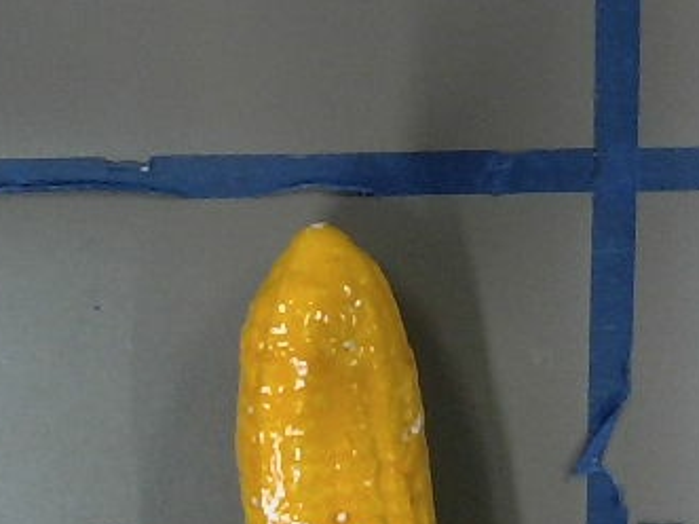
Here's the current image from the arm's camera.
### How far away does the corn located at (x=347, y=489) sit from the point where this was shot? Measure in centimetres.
19.9 cm.

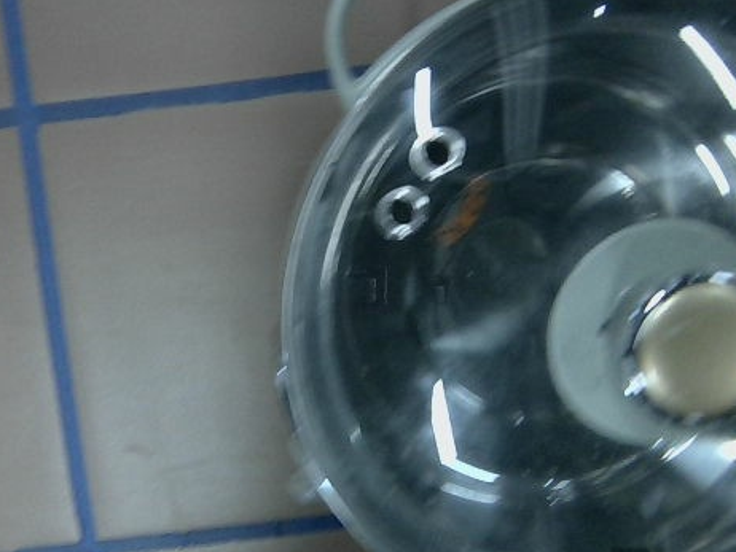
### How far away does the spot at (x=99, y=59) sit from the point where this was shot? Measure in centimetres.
34.9 cm.

